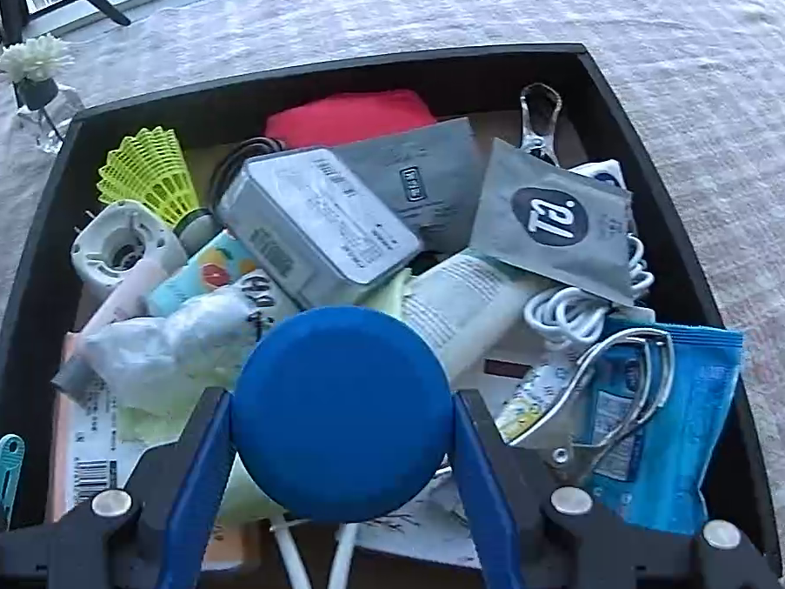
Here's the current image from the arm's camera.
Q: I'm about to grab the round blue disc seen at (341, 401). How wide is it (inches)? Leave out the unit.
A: 1.9
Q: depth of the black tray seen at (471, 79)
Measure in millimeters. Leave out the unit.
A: 320
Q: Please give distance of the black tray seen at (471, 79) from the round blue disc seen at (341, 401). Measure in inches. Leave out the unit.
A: 10.6
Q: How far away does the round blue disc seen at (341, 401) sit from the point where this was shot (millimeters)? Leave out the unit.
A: 109
